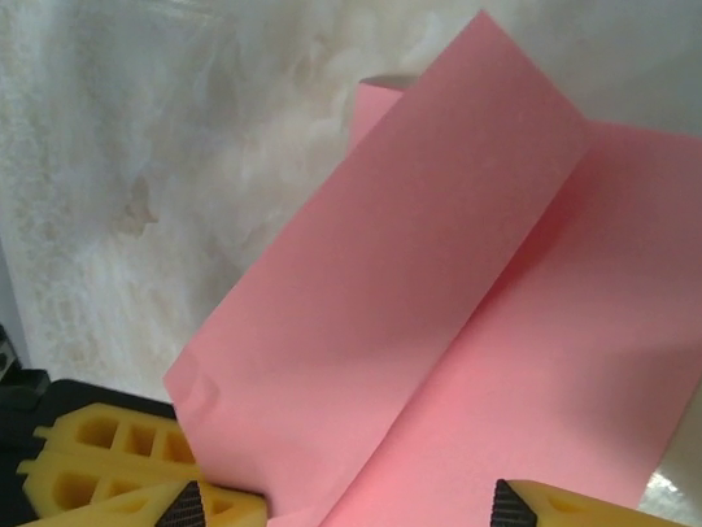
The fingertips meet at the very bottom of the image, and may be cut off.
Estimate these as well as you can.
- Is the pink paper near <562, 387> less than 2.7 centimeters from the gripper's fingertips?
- No
